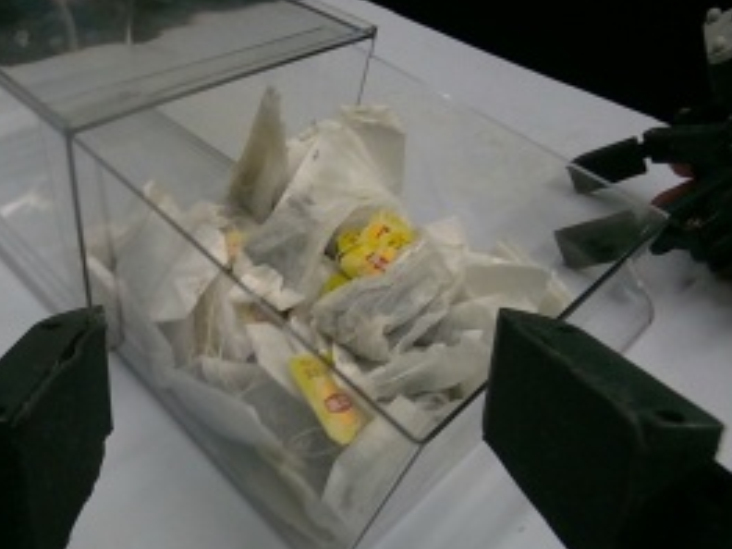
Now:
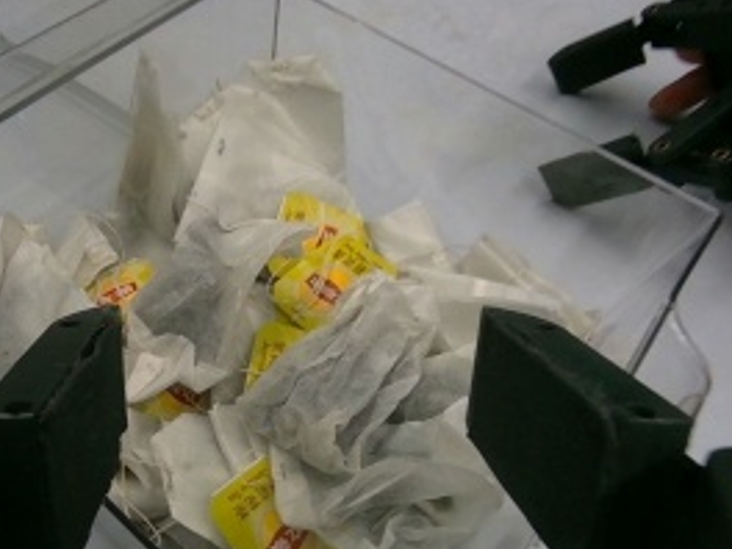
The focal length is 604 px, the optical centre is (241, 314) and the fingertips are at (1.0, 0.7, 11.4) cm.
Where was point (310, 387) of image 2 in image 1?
[367, 302]
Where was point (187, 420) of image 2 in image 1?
[270, 324]
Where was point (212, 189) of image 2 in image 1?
[306, 180]
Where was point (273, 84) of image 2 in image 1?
[355, 123]
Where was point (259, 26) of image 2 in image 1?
[348, 87]
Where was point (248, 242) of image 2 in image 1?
[330, 209]
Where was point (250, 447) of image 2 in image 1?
[317, 343]
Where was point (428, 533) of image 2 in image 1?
[445, 411]
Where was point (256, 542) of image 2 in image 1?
[318, 394]
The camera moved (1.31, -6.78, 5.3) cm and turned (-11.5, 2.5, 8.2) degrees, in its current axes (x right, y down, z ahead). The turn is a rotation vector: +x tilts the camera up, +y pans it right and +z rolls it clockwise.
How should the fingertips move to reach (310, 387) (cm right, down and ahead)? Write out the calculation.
In image 1: (367, 302)
Lens distortion: small
With the camera's turn undone = (367, 302) rotated by (11.5, -2.5, -8.2) degrees = (331, 163)
Shift in y = 163 - 387 = -224 px
Pixels from centre = 163 - 314 = -151 px
Depth = (focal length * move down - pixels from centre * move ahead) / shift = (604 * (-6.78) - (-151) * 5.3) / (-224) = (-4095.12 - (-800.3)) / (-224) = -3294.82 / (-224) = 14.7 cm
Right of the camera = (x - centre x) * depth / focal length = (310 - 241) * 14.7 / 604 = 1.7 cm
Down from the camera = (y - centre y) * depth / focal length = (387 - 314) * 14.7 / 604 = 1.8 cm
From the fingertips = (right, down, depth) - fingertips = (1.7, 1.8, 14.7) - (1.0, 0.7, 11.4) = (0.7, 1.1, 3.3) cm
Between the fingers? no
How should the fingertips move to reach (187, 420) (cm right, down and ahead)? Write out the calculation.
In image 1: (270, 324)
Lens distortion: small
With the camera's turn undone = (270, 324) rotated by (11.5, -2.5, -8.2) degrees = (236, 200)
Shift in y = 200 - 420 = -220 px
Pixels from centre = 200 - 314 = -114 px
Depth = (focal length * move down - pixels from centre * move ahead) / shift = (604 * (-6.78) - (-114) * 5.3) / (-220) = (-4095.12 - (-604.2)) / (-220) = -3490.92 / (-220) = 15.9 cm
Right of the camera = (x - centre x) * depth / focal length = (187 - 241) * 15.9 / 604 = -1.4 cm
Down from the camera = (y - centre y) * depth / focal length = (420 - 314) * 15.9 / 604 = 2.8 cm
From the fingertips = (right, down, depth) - fingertips = (-1.4, 2.8, 15.9) - (1.0, 0.7, 11.4) = (-2.4, 2.1, 4.5) cm
Between the fingers? no
